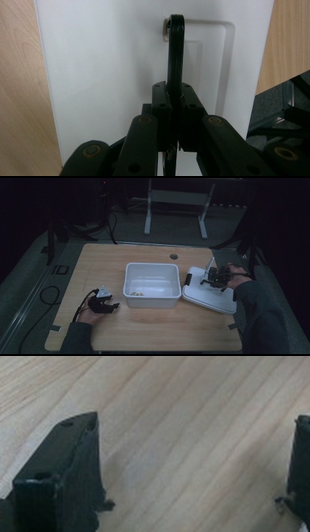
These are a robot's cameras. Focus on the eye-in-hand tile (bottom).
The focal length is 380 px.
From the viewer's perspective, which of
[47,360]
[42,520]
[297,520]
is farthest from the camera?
[47,360]

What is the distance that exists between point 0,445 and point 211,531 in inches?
2.61

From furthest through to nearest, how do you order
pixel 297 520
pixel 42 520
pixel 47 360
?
1. pixel 47 360
2. pixel 297 520
3. pixel 42 520

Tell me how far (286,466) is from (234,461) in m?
0.01

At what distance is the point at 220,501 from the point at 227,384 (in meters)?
0.04

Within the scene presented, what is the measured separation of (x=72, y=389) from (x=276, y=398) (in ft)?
0.21

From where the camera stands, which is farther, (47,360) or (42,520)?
(47,360)

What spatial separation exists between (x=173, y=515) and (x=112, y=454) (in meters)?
0.03

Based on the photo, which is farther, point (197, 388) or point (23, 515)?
point (197, 388)

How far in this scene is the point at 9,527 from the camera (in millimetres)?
62

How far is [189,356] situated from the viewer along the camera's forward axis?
12.6 cm

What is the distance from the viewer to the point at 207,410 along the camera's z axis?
118 millimetres

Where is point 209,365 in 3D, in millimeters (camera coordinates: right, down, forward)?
(18, -26, 125)

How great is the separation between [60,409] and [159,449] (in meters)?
0.03

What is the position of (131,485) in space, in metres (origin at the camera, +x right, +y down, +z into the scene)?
(-0.007, 0.012, 0.108)

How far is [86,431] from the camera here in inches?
3.28

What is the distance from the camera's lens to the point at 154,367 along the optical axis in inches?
4.90

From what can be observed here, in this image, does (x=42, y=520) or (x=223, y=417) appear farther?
(x=223, y=417)

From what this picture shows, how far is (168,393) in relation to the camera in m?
0.12

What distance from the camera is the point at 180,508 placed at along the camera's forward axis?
105 millimetres

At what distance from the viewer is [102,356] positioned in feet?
0.41

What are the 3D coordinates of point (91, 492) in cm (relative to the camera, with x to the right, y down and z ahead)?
(-1.4, 1.1, 8.4)

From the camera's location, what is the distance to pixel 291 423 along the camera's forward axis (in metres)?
0.12
